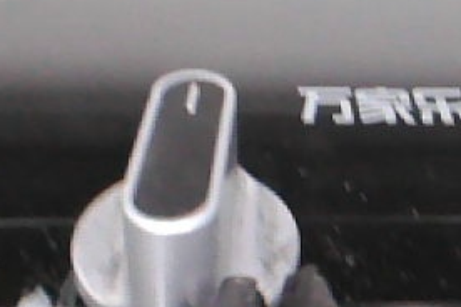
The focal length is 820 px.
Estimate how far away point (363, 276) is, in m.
0.18
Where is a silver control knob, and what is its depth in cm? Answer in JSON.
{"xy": [186, 222], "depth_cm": 13.6}
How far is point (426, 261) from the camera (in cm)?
18.6
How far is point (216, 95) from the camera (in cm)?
16.6
